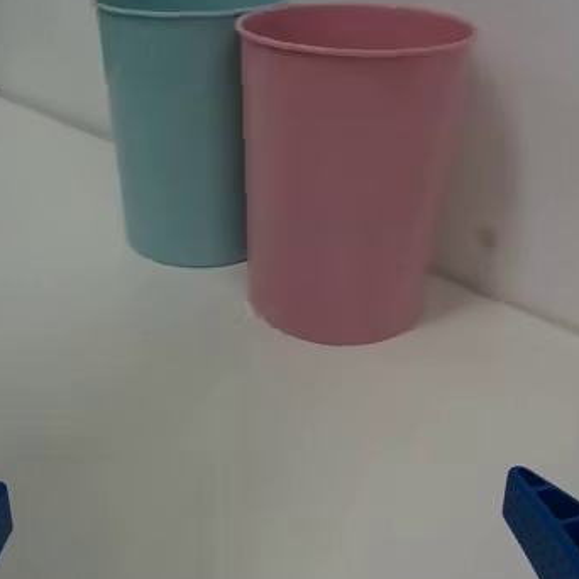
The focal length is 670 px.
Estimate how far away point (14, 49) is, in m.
0.967
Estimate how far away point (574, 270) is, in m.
0.517
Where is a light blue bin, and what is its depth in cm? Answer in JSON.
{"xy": [171, 70], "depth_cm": 51.3}
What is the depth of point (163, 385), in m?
0.479
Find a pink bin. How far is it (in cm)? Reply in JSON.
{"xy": [349, 141], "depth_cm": 43.0}
